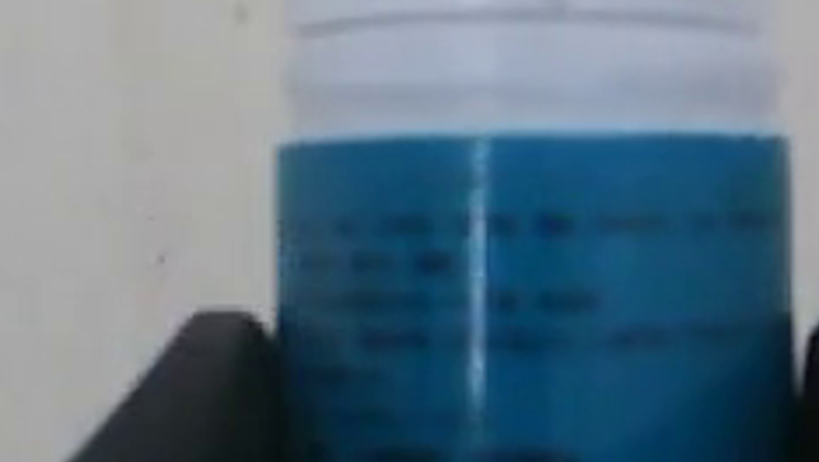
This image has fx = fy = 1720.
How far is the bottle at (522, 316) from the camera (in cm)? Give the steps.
Real size ≈ 3.2 cm
Opposite edges: (278, 316), (789, 316)
Size in the image = 789 - 278 = 511 px
Depth = focal length * real size / size in the image = 1720 * 3.2 / 511 = 10.8 cm
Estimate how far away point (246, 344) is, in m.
0.110
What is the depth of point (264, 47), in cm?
17.2
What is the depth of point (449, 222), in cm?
10.1
